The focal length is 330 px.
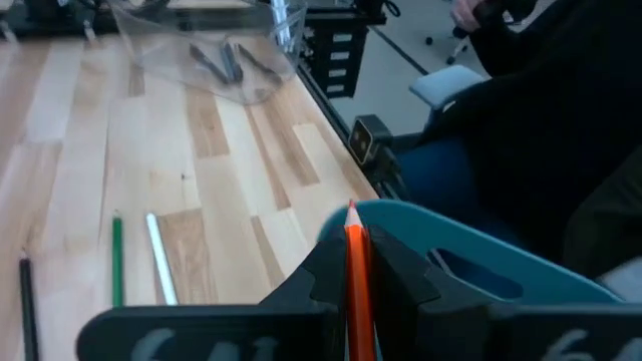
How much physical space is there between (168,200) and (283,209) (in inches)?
4.56

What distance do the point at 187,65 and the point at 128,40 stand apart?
8.2cm

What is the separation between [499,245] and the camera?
18.8cm

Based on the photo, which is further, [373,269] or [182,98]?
[182,98]

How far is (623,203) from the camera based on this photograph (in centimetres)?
47.4

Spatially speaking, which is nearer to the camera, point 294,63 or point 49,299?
point 49,299

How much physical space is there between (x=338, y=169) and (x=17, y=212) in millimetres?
315

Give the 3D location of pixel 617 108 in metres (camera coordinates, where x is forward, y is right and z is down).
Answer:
(0.475, 0.434, -0.111)

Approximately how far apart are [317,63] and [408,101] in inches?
59.18

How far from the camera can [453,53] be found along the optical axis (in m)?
2.793

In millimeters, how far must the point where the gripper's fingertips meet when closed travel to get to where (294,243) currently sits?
205

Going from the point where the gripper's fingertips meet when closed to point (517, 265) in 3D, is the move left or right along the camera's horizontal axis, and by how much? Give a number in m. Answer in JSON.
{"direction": "right", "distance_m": 0.103}

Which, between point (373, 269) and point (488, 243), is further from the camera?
point (488, 243)

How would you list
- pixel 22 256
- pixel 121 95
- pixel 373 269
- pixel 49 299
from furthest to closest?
pixel 121 95 > pixel 22 256 > pixel 49 299 > pixel 373 269

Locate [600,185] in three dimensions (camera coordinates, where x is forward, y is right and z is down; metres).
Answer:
(0.499, 0.429, 0.002)

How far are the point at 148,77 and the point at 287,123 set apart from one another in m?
0.227

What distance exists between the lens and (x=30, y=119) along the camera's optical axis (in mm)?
384

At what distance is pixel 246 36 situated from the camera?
0.595 meters

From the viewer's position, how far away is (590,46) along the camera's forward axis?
19.79 inches

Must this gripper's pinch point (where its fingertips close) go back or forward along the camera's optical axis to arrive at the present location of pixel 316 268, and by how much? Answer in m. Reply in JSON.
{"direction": "back", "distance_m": 0.036}

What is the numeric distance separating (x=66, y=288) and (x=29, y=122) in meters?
0.247

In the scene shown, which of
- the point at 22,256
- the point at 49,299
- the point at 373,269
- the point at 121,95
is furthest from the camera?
the point at 121,95

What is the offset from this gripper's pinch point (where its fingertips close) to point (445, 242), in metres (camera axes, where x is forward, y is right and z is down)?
(0.091, 0.065, 0.017)

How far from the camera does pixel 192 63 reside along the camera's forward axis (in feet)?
1.680

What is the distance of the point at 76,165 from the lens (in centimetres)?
34.2

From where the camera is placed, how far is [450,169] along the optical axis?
670 mm

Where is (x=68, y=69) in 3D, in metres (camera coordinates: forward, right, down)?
(0.467, -0.372, -0.166)
